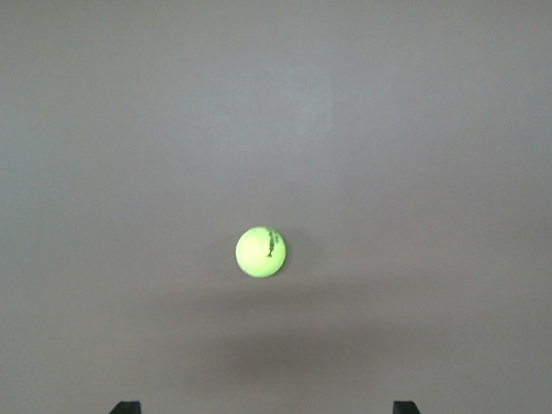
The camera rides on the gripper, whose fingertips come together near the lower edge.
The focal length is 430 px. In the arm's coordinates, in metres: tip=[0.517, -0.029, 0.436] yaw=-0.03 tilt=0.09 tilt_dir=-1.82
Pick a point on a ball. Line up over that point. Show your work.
Ball: pixel (260, 253)
Going straight down, the gripper lands at: (294, 236)
Offset right in the image ≈ -0.042 m
Offset up in the image ≈ -0.011 m
Image right, in the arm's axes = (cos(yaw), sin(yaw)) = (cos(-0.03), sin(-0.03)) = (1.000, -0.030)
Image up, in the arm's axes = (-sin(yaw), cos(yaw)) = (0.030, 1.000)
Move = offset right · image right + offset up · image up = -0.042 · (1.000, -0.030) + (-0.011) · (0.030, 1.000) = (-0.042, -0.010) m
Goal = tip + move = (0.517, -0.029) + (-0.042, -0.010) = (0.475, -0.039) m
Length of the move = √((-0.042)² + (-0.010)²) = 0.043 m
Lined up already (within 0.02 m)? 0.043 ≥ 0.02, so no
